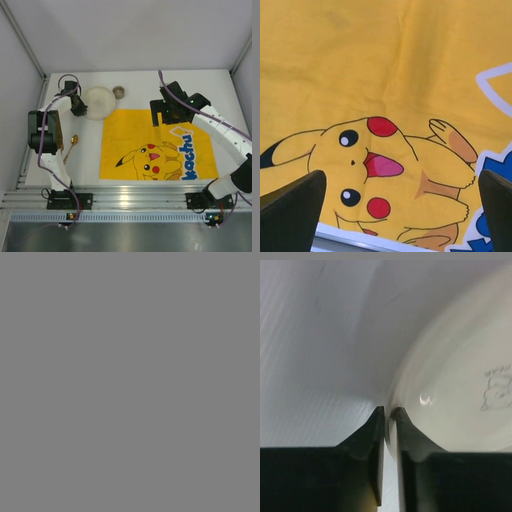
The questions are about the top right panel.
(1) Give the depth of the yellow mat near x=329, y=57 relative to the camera.
Options: 31.9 centimeters | 17.6 centimeters | 9.7 centimeters | 5.3 centimeters
Solution: 31.9 centimeters
(2) For this image, determine the depth of the surface at x=440, y=176.
Options: 193.3 centimeters | 33.2 centimeters | 59.8 centimeters | 107.5 centimeters
Solution: 33.2 centimeters
(3) distance from camera to the surface at x=276, y=8?
Options: 56.4 centimeters | 31.7 centimeters
Solution: 31.7 centimeters
(4) Can you estimate how far the yellow mat near x=329, y=57 is from the surface at x=276, y=8?
Options: 12.6 centimeters | 19.7 centimeters | 8.1 centimeters | 30.6 centimeters
Solution: 8.1 centimeters
(5) Measure how far the surface at x=263, y=185 and the surface at x=357, y=227 are from each other.
Options: 50.7 centimeters | 22.5 centimeters | 15.0 centimeters | 33.8 centimeters
Solution: 15.0 centimeters
